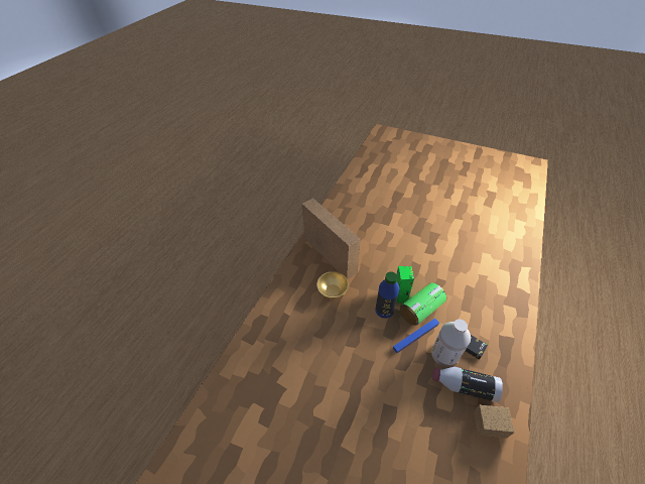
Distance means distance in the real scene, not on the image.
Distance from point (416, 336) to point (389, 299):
124 mm
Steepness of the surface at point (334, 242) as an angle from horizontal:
90°
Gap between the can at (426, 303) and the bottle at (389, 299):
13 mm
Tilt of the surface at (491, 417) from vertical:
90°
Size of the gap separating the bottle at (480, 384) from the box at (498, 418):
17 mm
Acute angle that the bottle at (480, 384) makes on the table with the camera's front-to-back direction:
73°
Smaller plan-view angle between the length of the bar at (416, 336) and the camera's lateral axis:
33°
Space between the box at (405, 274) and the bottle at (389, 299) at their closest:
14 mm
